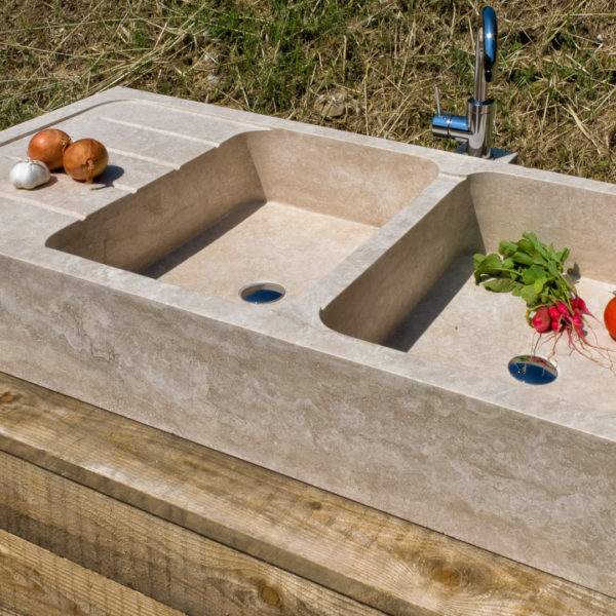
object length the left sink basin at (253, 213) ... 0.6 metres
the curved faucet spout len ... 0.2 metres
